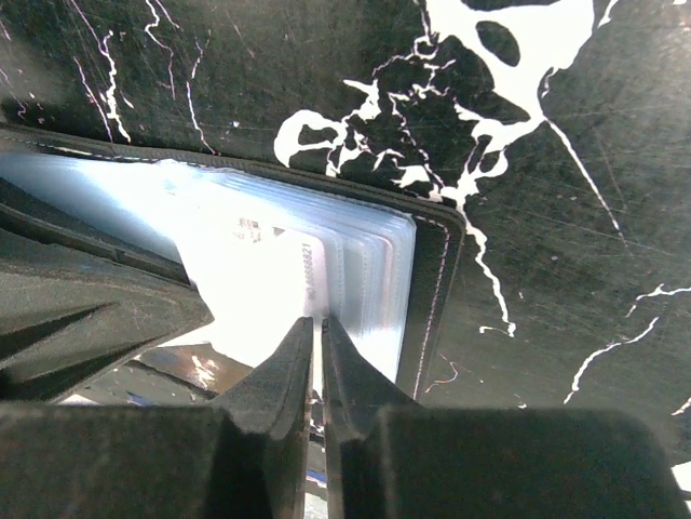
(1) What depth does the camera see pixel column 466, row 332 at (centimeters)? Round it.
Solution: About 15 centimeters
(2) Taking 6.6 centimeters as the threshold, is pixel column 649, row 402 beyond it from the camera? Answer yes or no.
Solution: Yes
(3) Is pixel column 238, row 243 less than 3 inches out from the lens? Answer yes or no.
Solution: No
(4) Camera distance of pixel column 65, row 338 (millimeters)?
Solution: About 143 millimeters
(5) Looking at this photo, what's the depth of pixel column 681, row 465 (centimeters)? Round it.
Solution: About 17 centimeters
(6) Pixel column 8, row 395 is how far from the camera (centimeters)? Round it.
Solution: About 14 centimeters
